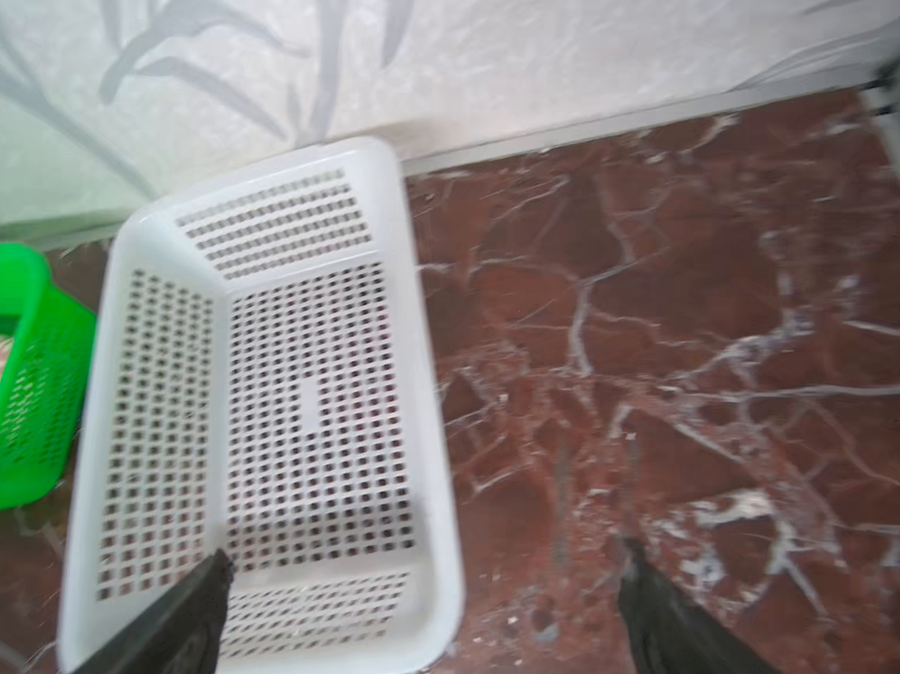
Prompt: Robot, how far are your fingertips from the white perforated basket near (264, 441), in millimetres? Tell me briefly.
Response: Estimated at 325 mm.

